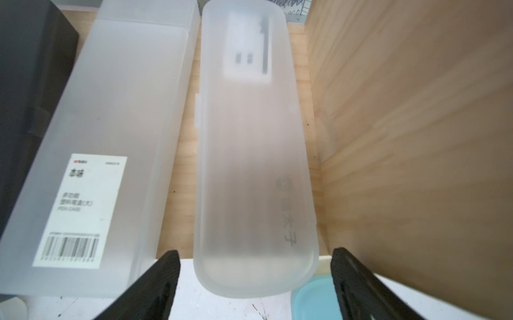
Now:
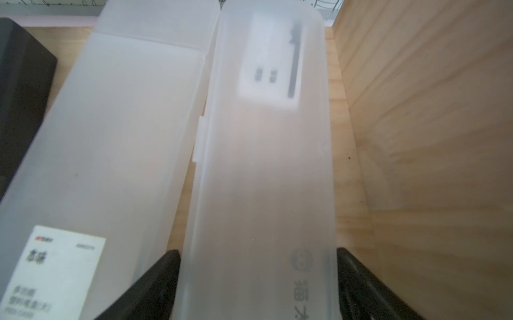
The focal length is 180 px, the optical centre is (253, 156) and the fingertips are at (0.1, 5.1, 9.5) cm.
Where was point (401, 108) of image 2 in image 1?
[336, 78]
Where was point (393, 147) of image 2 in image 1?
[332, 108]
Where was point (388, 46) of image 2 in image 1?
[331, 35]
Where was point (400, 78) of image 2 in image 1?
[336, 56]
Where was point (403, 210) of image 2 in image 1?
[336, 152]
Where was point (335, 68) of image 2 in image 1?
[304, 57]
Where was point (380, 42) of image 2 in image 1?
[327, 33]
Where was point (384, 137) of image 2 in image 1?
[328, 102]
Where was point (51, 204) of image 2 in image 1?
[83, 137]
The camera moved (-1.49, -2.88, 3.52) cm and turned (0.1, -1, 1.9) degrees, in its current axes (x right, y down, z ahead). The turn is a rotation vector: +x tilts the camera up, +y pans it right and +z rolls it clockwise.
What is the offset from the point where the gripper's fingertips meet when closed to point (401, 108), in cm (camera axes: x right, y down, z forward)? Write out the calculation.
Same point in image 1: (336, 78)
Lens distortion: small
Corrected for the turn = (336, 78) rotated by (-0.1, 1, -1.9) degrees = (337, 75)
Shift in x = 337 − 401 = -64 px
Pixels from centre = 337 − 253 = 84 px
Depth = (focal length × move right − pixels from centre × move ahead) ÷ shift = (180 × (-1.49) − 84 × 3.52) ÷ (-64) = (-268.2 − 295.68) ÷ (-64) = -563.88 ÷ (-64) = 8.8 cm
Right of the camera ≈ 7.3 cm
Down from the camera ≈ -2.2 cm
Offset = (right, down, depth) − fingertips = (7.3, -2.2, 8.8) − (0.1, 5.1, 9.5) = (7.2, -7.3, -0.7) cm
Between the fingers? no
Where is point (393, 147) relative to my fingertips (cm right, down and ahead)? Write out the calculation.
Same point in image 1: (332, 108)
Lens distortion: small
Corrected for the turn = (332, 108) rotated by (-0.1, 1, -1.9) degrees = (334, 105)
Shift in x = 334 − 393 = -59 px
Pixels from centre = 334 − 253 = 81 px
Depth = (focal length × move right − pixels from centre × move ahead) ÷ shift = (180 × (-1.49) − 81 × 3.52) ÷ (-59) = (-268.2 − 285.12) ÷ (-59) = -553.32 ÷ (-59) = 9.4 cm
Right of the camera = (x − centre x) × depth ÷ focal length = (393 − 253) × 9.4 ÷ 180 = 7.3 cm
Down from the camera = (y − centre y) × depth ÷ focal length = (147 − 156) × 9.4 ÷ 180 = -0.5 cm
Offset = (right, down, depth) − fingertips = (7.3, -0.5, 9.4) − (0.1, 5.1, 9.5) = (7.2, -5.6, -0.1) cm
Between the fingers? no
